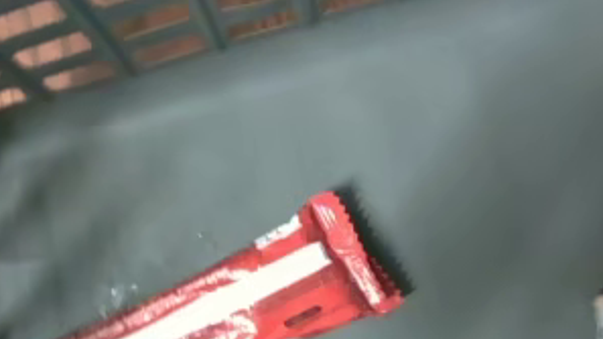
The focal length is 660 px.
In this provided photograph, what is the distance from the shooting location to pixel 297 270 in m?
0.250

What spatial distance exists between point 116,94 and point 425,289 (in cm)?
14.5

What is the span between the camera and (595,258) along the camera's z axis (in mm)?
256

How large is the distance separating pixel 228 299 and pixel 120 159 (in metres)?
0.074

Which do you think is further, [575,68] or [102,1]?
[575,68]

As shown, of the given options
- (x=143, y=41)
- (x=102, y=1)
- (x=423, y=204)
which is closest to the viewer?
(x=102, y=1)

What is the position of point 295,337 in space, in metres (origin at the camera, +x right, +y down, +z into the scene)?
(-0.003, 0.064, 0.245)

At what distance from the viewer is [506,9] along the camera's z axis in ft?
0.890

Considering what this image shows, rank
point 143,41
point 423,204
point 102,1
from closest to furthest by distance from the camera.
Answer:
point 102,1 < point 143,41 < point 423,204

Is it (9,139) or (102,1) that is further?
(9,139)

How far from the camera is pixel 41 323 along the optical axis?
261 millimetres

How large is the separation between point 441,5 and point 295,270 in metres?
0.118

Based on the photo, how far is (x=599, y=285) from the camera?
254 mm

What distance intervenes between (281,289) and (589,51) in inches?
5.95

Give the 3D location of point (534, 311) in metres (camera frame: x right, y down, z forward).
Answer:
(0.089, 0.055, 0.254)

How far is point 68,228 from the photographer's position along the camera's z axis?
0.266m

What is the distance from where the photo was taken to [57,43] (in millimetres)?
223

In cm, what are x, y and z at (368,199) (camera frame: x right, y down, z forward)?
(2.6, 1.2, 26.3)

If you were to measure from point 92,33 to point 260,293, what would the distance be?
11.1 centimetres

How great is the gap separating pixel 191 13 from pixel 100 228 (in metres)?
0.097

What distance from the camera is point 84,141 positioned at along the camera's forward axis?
0.272 meters

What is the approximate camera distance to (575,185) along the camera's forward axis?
0.854 ft
